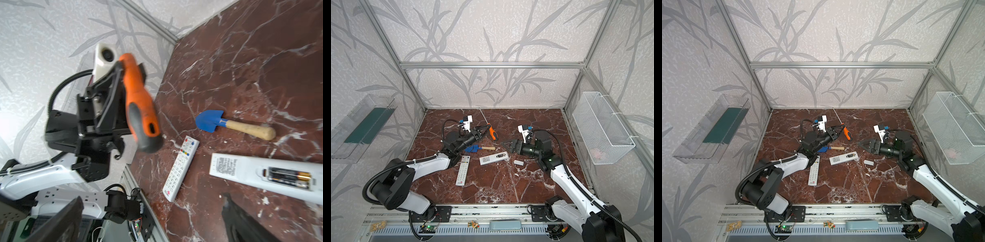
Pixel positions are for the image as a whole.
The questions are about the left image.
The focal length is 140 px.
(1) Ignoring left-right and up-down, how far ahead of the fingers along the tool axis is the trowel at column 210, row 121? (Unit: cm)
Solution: ~28 centimeters
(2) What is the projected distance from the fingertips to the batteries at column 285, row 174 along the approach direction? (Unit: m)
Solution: ~0.09 meters
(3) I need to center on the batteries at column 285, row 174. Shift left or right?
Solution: right
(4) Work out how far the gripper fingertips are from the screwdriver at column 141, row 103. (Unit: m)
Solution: ~0.08 meters
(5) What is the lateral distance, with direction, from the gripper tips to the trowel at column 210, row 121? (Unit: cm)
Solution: right 17 centimeters
